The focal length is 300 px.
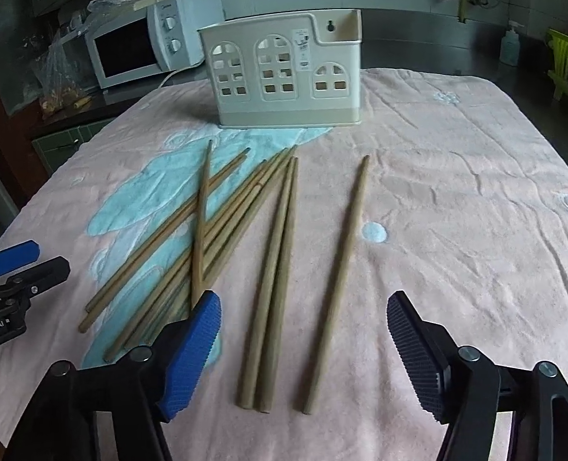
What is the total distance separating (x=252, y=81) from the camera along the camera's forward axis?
32.9 cm

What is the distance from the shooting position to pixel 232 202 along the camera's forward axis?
26.3cm

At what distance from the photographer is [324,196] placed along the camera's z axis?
0.846 feet

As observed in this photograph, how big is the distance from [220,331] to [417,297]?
0.128 meters

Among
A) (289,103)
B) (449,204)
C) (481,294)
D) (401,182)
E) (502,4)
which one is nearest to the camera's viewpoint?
(481,294)

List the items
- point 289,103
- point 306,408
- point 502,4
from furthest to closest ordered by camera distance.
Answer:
point 502,4, point 289,103, point 306,408

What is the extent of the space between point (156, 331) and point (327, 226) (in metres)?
0.150

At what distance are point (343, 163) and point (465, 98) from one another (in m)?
0.298

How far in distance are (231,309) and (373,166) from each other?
0.189m

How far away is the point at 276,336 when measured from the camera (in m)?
0.170

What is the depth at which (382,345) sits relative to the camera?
0.159 metres

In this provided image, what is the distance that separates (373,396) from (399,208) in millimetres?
152

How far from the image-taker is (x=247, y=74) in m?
0.323

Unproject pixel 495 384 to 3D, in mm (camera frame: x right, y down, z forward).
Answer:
(52, 39, 53)

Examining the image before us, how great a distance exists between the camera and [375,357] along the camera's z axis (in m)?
0.155

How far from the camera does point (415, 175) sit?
0.855 ft

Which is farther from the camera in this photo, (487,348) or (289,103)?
(289,103)

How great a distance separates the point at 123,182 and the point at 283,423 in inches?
12.52

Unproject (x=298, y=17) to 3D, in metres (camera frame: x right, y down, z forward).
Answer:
(0.013, -0.227, 0.260)

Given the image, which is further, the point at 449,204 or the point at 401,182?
the point at 401,182

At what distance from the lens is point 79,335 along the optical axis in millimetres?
185

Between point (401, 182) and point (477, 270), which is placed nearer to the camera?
point (477, 270)

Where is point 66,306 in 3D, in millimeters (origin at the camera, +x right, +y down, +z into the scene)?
(-192, 68, 205)
